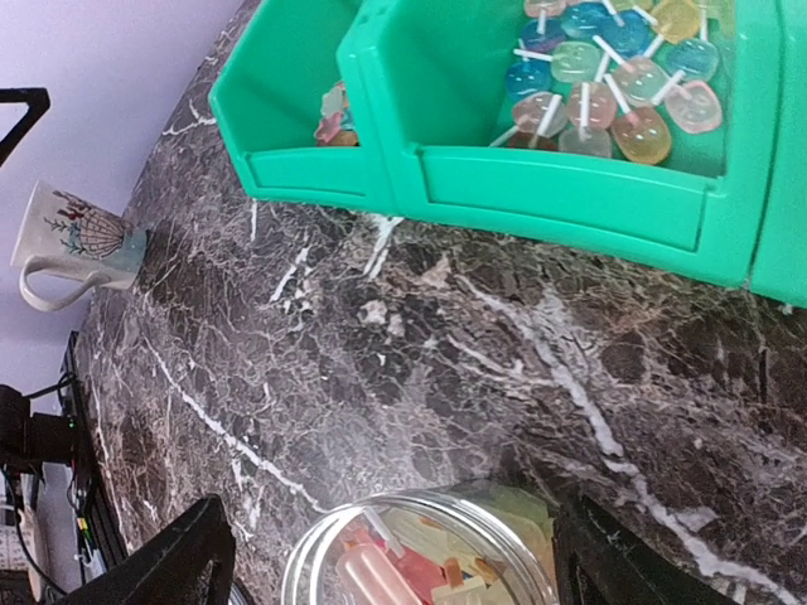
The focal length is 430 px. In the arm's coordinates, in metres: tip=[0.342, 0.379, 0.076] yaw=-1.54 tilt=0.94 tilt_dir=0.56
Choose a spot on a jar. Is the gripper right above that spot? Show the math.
Jar: pixel (486, 528)
Spot straight below the gripper: (423, 514)
Gap right in the picture: about 0.018 m
Gap up in the picture: about -0.003 m
Picture right, in the arm's axes = (cos(yaw), sin(yaw)) = (cos(-1.54), sin(-1.54)) = (0.031, -1.000)
Picture up, in the arm's axes = (-sin(yaw), cos(yaw)) = (1.000, 0.031)
Move = gap right * picture right + gap up * picture up = 0.018 * (0.031, -1.000) + (-0.003) * (1.000, 0.031) = (-0.002, -0.018) m
Goal = tip + move = (0.342, 0.379) + (-0.002, -0.018) = (0.340, 0.361) m
Distance to move = sqrt((-0.002)^2 + (-0.018)^2) = 0.018 m
Lined up (within 0.02 m)? 0.018 < 0.02, so yes
